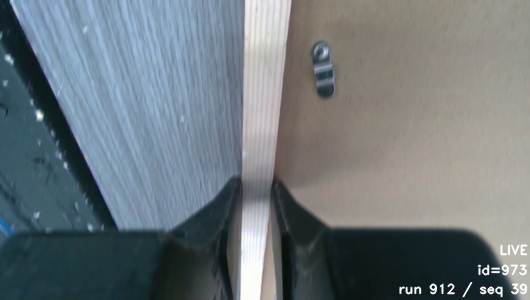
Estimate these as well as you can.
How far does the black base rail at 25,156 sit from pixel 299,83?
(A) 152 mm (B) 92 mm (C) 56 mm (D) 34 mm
(A)
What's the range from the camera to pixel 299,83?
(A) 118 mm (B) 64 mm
(A)
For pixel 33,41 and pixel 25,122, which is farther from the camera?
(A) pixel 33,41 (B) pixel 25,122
(B)
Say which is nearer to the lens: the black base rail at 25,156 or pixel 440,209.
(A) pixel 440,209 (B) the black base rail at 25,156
(B)
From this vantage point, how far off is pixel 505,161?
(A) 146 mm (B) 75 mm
(A)
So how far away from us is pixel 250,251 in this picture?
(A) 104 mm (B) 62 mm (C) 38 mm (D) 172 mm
(D)
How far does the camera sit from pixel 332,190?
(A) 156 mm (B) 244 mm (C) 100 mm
(A)
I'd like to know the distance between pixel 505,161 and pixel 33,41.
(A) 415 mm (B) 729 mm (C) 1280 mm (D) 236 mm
(D)
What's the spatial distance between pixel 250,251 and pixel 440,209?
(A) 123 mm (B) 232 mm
(A)
